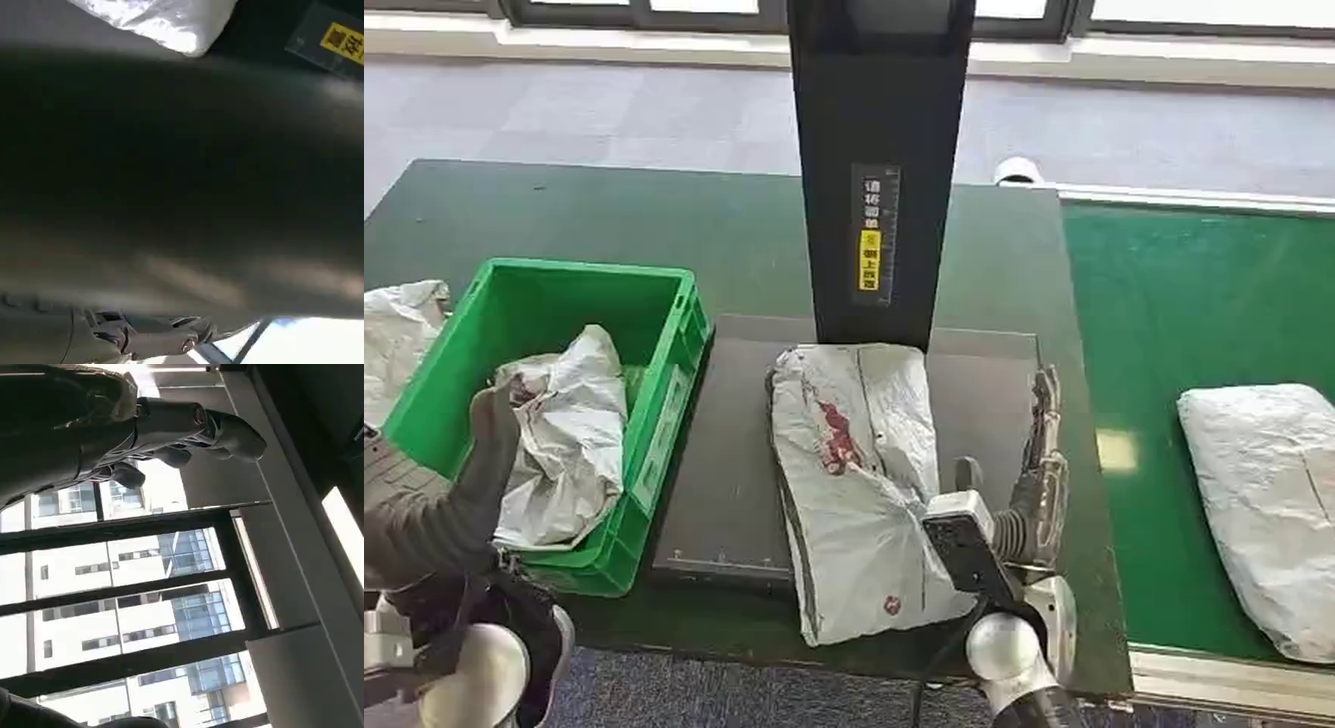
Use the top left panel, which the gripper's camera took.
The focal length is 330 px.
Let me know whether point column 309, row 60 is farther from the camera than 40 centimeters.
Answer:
no
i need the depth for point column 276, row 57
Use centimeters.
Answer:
32.0 centimeters
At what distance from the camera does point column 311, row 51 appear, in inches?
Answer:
12.0 inches
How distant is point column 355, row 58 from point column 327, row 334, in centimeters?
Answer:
293.9 centimeters
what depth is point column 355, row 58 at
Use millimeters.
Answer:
287 millimeters
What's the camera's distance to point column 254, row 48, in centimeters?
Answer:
33.0 centimeters
